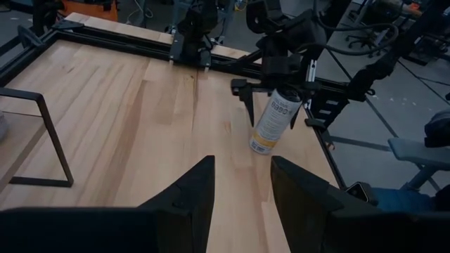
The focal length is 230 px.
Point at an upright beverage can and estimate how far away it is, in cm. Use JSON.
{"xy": [275, 121], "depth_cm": 46.0}
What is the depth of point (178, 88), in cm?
60.8
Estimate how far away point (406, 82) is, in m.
3.621
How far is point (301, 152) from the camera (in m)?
0.560
